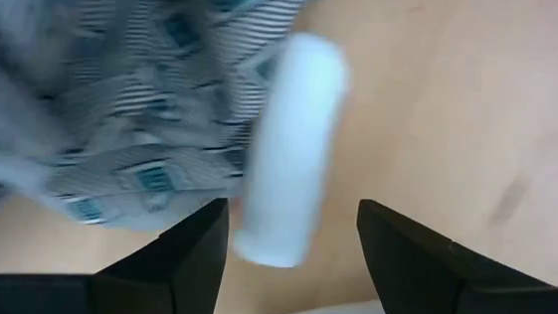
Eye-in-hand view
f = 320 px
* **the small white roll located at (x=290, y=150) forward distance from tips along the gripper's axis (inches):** 1
